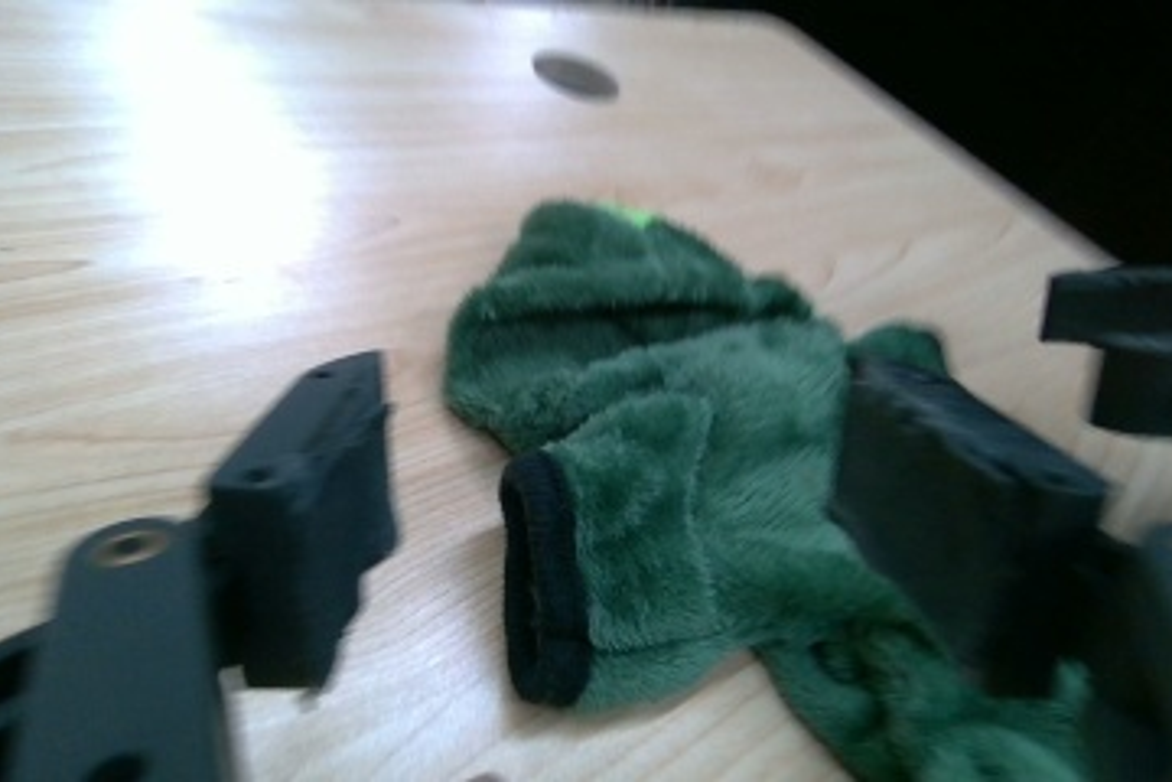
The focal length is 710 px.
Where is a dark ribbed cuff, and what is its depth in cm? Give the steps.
Position in the image: (545, 597)
Edge pixels: (529, 454), (555, 707)
Apparent size = √((555 − 529)² + (707 − 454)²) = 254 px
Actual size ≈ 5.4 cm
Depth = focal length × actual size ÷ apparent size = 710 × 5.4 ÷ 254 = 15.1 cm
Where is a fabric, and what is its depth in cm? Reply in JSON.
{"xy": [652, 366], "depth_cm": 18.8}
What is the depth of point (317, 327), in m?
0.21
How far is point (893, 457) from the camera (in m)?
0.09
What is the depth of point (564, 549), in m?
0.15
